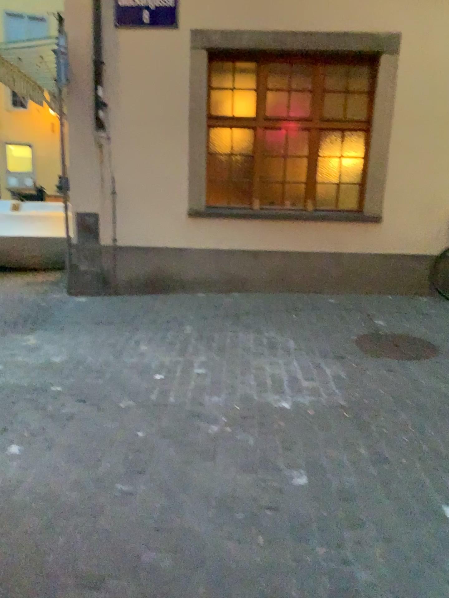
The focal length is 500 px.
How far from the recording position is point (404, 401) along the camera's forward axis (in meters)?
3.32

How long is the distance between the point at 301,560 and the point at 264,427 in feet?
3.56

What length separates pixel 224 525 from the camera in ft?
6.68

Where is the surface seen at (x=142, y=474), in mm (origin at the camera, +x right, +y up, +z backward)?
(-391, -879, -2404)

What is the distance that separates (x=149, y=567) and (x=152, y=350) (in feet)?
8.88

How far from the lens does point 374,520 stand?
81.5 inches

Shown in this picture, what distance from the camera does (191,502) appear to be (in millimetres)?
2184

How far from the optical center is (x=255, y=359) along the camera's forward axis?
4.19 m

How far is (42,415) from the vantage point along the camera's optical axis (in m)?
3.09

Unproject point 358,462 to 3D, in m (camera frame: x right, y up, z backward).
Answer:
(0.69, -0.87, -2.54)

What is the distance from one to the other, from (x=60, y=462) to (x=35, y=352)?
2.02 m

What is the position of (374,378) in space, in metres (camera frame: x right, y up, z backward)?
(1.14, -0.65, -3.76)

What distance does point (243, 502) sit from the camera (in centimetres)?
219

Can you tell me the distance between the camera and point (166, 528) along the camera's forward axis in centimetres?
202

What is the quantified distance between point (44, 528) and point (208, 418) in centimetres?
121

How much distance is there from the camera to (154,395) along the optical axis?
3.41m

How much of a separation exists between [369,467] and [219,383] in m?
1.39
